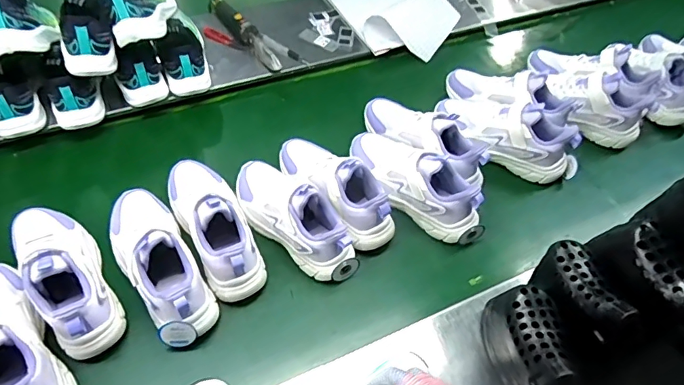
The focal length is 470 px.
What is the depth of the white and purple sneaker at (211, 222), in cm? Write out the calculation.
Opposite edges: (181, 160), (250, 296)
True size parallel to the image plane ≈ 22.9 cm
Size in the image = sqrt((250 - 181)^2 + (296 - 160)^2) = 153 px
Depth = focal length * true size / size in the image = 470 * 22.9 / 153 = 70.3 cm
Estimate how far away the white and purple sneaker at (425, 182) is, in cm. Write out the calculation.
Opposite edges: (357, 135), (482, 234)
True size parallel to the image plane ≈ 26.6 cm
Size in the image = sqrt((482 - 357)^2 + (234 - 135)^2) = 159 px
Depth = focal length * true size / size in the image = 470 * 26.6 / 159 = 78.6 cm
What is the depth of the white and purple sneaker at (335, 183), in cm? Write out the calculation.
Opposite edges: (292, 138), (389, 242)
True size parallel to the image plane ≈ 22.9 cm
Size in the image = sqrt((389 - 292)^2 + (242 - 138)^2) = 142 px
Depth = focal length * true size / size in the image = 470 * 22.9 / 142 = 75.8 cm
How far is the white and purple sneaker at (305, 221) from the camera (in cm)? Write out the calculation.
Opposite edges: (240, 169), (357, 270)
True size parallel to the image plane ≈ 23.9 cm
Size in the image = sqrt((357 - 240)^2 + (270 - 169)^2) = 155 px
Depth = focal length * true size / size in the image = 470 * 23.9 / 155 = 72.5 cm
